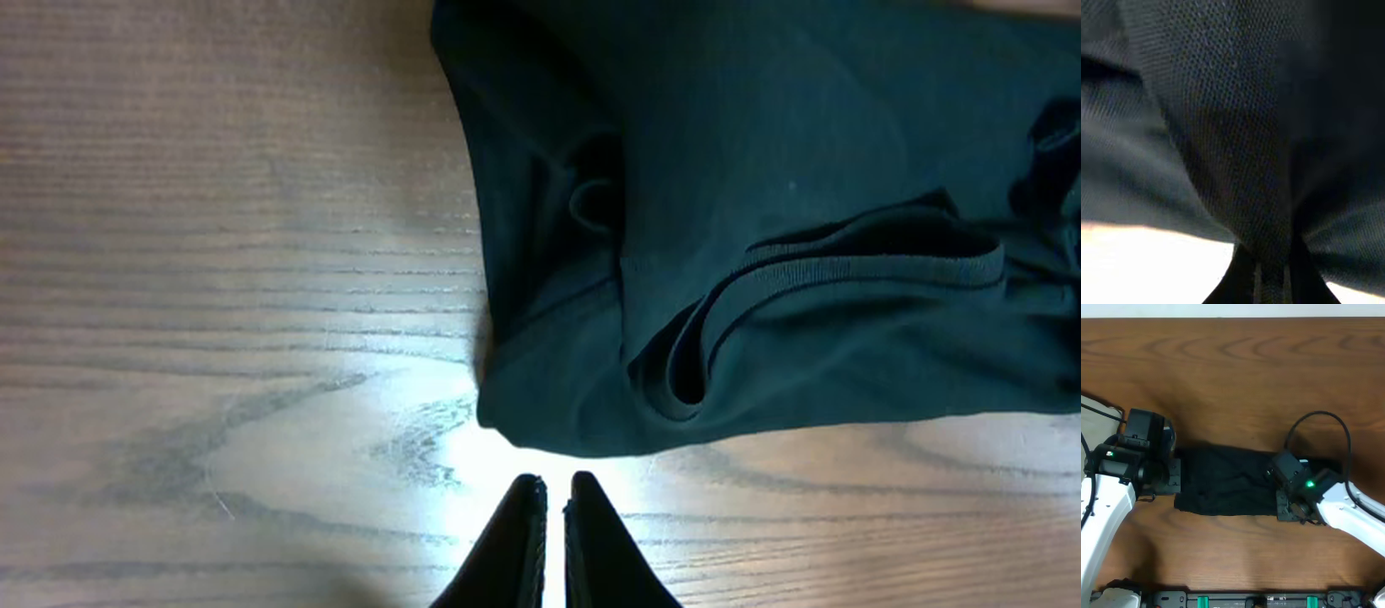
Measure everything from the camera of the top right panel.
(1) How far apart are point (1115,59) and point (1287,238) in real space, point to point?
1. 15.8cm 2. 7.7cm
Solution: 2. 7.7cm
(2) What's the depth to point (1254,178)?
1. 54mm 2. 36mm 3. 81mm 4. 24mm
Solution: 3. 81mm
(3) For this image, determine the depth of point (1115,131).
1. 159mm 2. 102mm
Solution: 2. 102mm
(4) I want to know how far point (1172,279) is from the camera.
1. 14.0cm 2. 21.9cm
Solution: 1. 14.0cm
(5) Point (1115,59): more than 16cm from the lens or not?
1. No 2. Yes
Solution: 1. No
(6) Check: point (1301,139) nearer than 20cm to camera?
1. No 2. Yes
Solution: 2. Yes
